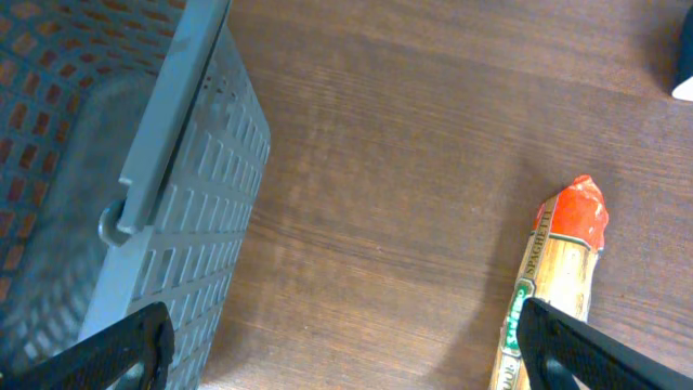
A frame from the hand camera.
**Question:** Is the grey basket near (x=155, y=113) left or right of the robot hand? Reply in plain English.
**Answer:** My answer: left.

**Question:** How far ahead of the fingertips is the grey basket, measured along the gripper's pointing direction? A rough figure will do. Reply in plain English.
**Answer:** Around 3 in forward.

